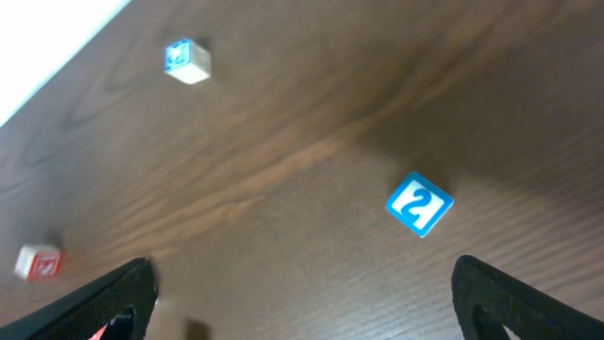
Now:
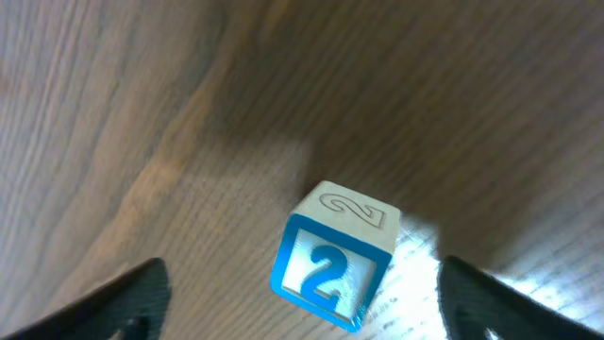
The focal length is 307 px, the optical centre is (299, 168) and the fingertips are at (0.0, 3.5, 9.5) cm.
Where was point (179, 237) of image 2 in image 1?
[314, 188]
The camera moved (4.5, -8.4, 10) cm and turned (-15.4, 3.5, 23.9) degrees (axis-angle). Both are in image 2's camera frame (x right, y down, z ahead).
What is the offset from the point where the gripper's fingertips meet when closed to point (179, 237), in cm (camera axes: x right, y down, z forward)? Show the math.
In image 1: (314, 188)
Lens distortion: small
Corrected for the turn = (314, 188) rotated by (15.4, -3.5, -23.9) degrees = (285, 103)
Disparity in y = 103 - 237 = -134 px
Pixels from centre = 103 - 168 = -65 px
Depth = (focal length · move down - pixels from centre · move ahead) / disparity = (307 · (-8.4) - (-65) · 10) / (-134) = (-2578.8 - (-650)) / (-134) = -1928.8 / (-134) = 14.4 cm
Right of the camera = (x - centre x) · depth / focal length = (179 - 299) · 14.4 / 307 = -5.6 cm
Down from the camera = (y - centre y) · depth / focal length = (237 - 168) · 14.4 / 307 = 3.2 cm
Offset = (right, down, depth) - fingertips = (-5.6, 3.2, 14.4) - (0.0, 3.5, 9.5) = (-5.6, -0.3, 4.9) cm
Between the fingers? no
